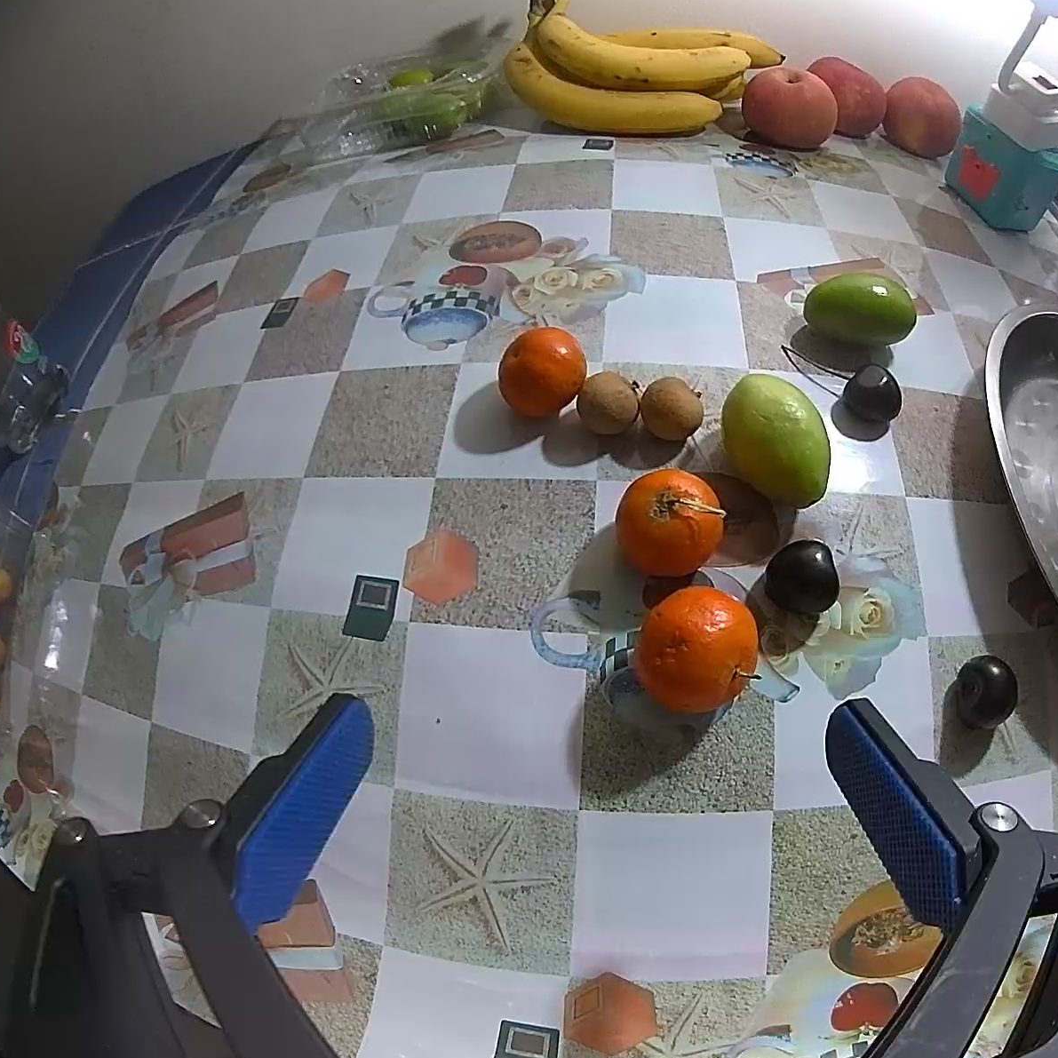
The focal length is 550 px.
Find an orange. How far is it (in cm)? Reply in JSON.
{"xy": [696, 652], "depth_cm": 15.0}
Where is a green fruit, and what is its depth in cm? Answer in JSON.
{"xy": [775, 436], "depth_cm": 18.2}
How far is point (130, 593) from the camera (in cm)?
20.2
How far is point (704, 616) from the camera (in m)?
0.154
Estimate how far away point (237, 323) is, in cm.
26.6
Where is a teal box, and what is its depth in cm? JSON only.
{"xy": [1002, 195], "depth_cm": 26.1}
